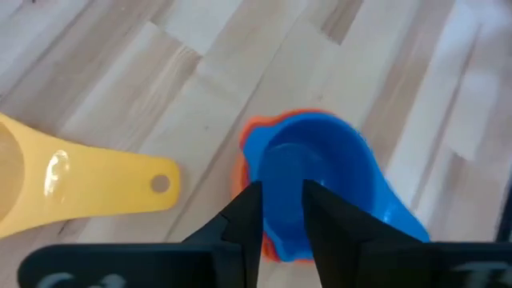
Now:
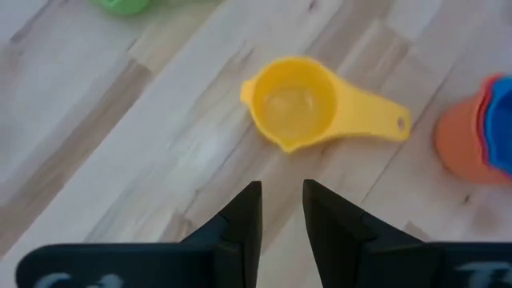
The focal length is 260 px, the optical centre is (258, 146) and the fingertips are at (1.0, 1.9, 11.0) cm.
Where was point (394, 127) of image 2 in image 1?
[145, 190]
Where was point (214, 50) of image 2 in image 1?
out of view
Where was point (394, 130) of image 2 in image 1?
[147, 194]
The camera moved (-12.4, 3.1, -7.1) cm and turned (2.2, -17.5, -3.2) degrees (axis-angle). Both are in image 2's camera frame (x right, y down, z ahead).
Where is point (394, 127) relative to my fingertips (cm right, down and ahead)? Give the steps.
Same point in image 1: (145, 190)
Lens distortion: small
With the camera's turn undone = (145, 190) rotated by (-2.2, 17.5, 3.2) degrees = (228, 193)
Disparity in x = 228 - 394 = -166 px
Pixels from centre = 228 - 258 = -30 px
Depth = (focal length * move right - pixels from centre * move ahead) / disparity = (260 * (-12.4) - (-30) * (-7.1)) / (-166) = (-3224 - 213) / (-166) = -3437 / (-166) = 20.7 cm
Right of the camera = (x - centre x) * depth / focal length = (394 - 258) * 20.7 / 260 = 10.8 cm
Down from the camera = (y - centre y) * depth / focal length = (127 - 146) * 20.7 / 260 = -1.5 cm
Offset = (right, down, depth) - fingertips = (10.8, -1.5, 20.7) - (1.0, 1.9, 11.0) = (9.8, -3.4, 9.7) cm
Between the fingers? no
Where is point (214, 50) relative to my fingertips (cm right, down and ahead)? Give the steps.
Same point in image 1: out of view, so can't triangulate
Estimated depth ~ 24.8 cm
Right of the camera = (x - centre x) * depth / focal length = (214 - 258) * 24.8 / 260 = -4.2 cm
Down from the camera = (y - centre y) * depth / focal length = (50 - 146) * 24.8 / 260 = -9.2 cm
Offset = (right, down, depth) - fingertips = (-4.2, -9.2, 24.8) - (1.0, 1.9, 11.0) = (-5.2, -11.1, 13.8) cm
Between the fingers? no
